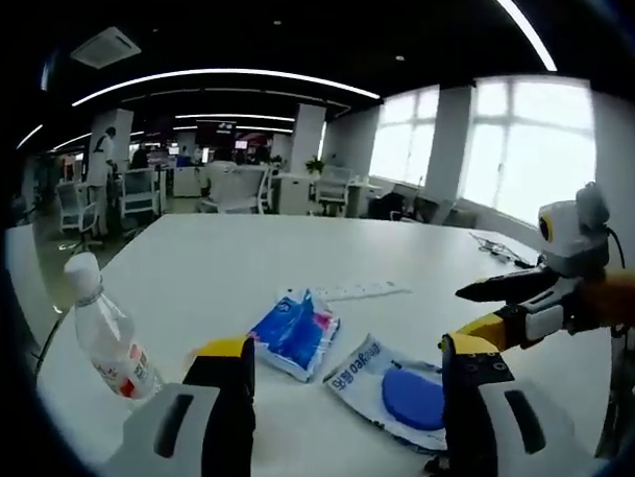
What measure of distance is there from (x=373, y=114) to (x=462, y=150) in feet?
8.743

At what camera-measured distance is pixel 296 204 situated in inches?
122.13

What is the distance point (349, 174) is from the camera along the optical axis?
3219 mm

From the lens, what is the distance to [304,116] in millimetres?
5076

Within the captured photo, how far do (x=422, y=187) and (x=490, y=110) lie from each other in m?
1.598

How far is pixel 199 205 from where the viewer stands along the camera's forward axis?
2.012 meters

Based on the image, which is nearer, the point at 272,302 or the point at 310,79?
the point at 272,302

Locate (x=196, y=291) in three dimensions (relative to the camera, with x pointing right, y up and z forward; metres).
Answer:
(-0.228, -0.096, 0.360)

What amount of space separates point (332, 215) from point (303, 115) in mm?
3342

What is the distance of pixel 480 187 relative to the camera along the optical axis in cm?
206.7

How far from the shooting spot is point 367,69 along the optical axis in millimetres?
3099

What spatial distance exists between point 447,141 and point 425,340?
3058 mm

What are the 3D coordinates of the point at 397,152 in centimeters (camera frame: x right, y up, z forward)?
(141.2, 155.8, 358.6)

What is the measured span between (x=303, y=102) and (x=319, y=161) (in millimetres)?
2797

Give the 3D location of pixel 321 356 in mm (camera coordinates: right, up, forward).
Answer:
(2, -153, 259)

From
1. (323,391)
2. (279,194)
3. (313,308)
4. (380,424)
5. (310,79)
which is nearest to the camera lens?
(380,424)

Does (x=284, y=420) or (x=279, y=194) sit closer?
(x=284, y=420)

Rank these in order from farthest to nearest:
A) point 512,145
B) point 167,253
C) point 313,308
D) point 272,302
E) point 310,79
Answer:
point 310,79 > point 512,145 > point 167,253 > point 272,302 > point 313,308

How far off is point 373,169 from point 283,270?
425.0 centimetres

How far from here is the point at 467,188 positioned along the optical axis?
2256 millimetres

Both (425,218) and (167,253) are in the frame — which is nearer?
(167,253)

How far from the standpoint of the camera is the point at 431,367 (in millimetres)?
233

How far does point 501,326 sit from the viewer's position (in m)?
0.106
